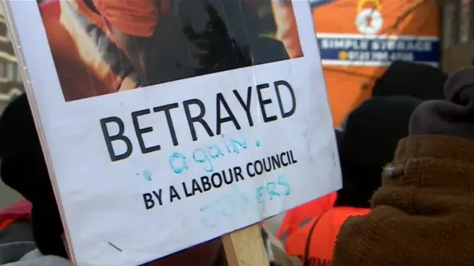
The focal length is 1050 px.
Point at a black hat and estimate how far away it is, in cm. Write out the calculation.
Position in the image: (371, 145)
Edge pixels: (344, 204), (393, 96)
Size in pixels = √((393 - 344)² + (204 - 96)²) = 119 px
Actual size ≈ 29.0 cm
Depth = focal length · actual size / size in pixels = 1050 · 29.0 / 119 = 255.9 cm
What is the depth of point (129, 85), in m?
1.808
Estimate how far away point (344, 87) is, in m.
3.401
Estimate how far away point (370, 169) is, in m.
2.543
